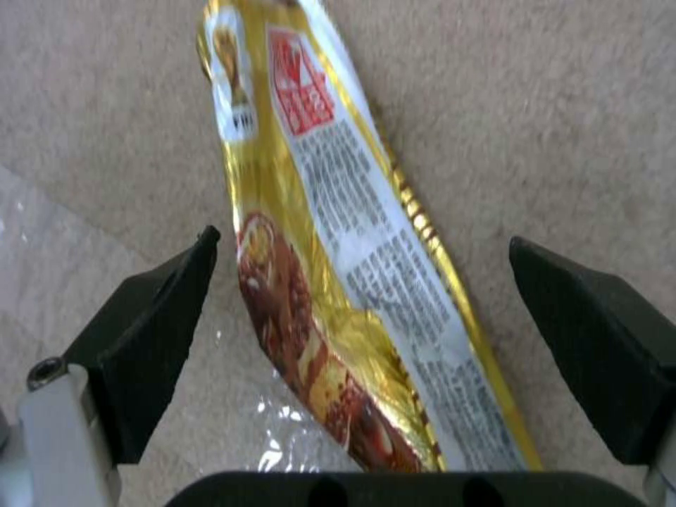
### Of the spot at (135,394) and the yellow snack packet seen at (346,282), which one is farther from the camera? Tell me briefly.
The yellow snack packet seen at (346,282), by depth.

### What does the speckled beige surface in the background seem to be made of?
Carpet-like fabric

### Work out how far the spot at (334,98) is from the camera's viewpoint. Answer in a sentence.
The spot at (334,98) sits about 136 mm away.

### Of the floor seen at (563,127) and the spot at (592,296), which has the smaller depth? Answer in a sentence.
The spot at (592,296) is closer.

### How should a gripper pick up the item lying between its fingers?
Gently, gripping across its narrow sides

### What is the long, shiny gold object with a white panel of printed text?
It is a packaged food item in a gold wrapper.

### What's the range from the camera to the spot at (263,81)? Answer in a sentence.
The spot at (263,81) sits about 130 mm away.

